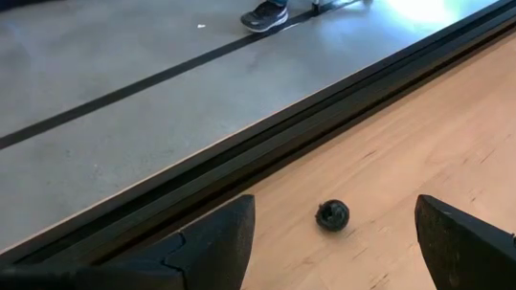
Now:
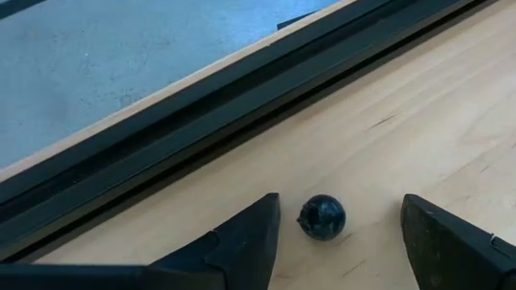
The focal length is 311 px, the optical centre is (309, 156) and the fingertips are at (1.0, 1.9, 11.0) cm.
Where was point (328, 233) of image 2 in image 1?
[339, 224]
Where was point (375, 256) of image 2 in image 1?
[375, 243]
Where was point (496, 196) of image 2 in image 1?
[457, 196]
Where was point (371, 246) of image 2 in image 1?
[372, 237]
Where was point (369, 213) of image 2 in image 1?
[367, 215]
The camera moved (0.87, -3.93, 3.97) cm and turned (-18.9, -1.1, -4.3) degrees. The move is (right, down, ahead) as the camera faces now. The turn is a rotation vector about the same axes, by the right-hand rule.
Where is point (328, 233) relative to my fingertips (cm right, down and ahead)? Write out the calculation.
In image 1: (339, 224)
Lens distortion: small
Corrected for the turn = (339, 224) rotated by (18.9, 1.1, 4.3) degrees = (343, 123)
Parallax in y = 123 - 233 = -110 px
Pixels from centre = 123 - 156 = -33 px
Depth = (focal length · move down - pixels from centre · move ahead) / parallax = (311 · (-3.93) - (-33) · 3.97) / (-110) = (-1222.23 - (-131.01)) / (-110) = -1091.22 / (-110) = 9.9 cm
Right of the camera = (x - centre x) · depth / focal length = (328 - 309) · 9.9 / 311 = 0.6 cm
Down from the camera = (y - centre y) · depth / focal length = (233 - 156) · 9.9 / 311 = 2.5 cm
Offset = (right, down, depth) - fingertips = (0.6, 2.5, 9.9) - (1.0, 1.9, 11.0) = (-0.4, 0.6, -1.1) cm
Between the fingers? yes
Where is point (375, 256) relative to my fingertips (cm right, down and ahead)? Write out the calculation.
In image 1: (375, 243)
Lens distortion: small
Corrected for the turn = (375, 243) rotated by (18.9, 1.1, 4.3) degrees = (376, 143)
Parallax in y = 143 - 256 = -113 px
Pixels from centre = 143 - 156 = -13 px
Depth = (focal length · move down - pixels from centre · move ahead) / parallax = (311 · (-3.93) - (-13) · 3.97) / (-113) = (-1222.23 - (-51.61)) / (-113) = -1170.62 / (-113) = 10.4 cm
Right of the camera = (x - centre x) · depth / focal length = (375 - 309) · 10.4 / 311 = 2.2 cm
Down from the camera = (y - centre y) · depth / focal length = (256 - 156) · 10.4 / 311 = 3.3 cm
Offset = (right, down, depth) - fingertips = (2.2, 3.3, 10.4) - (1.0, 1.9, 11.0) = (1.2, 1.4, -0.6) cm
Between the fingers? maybe
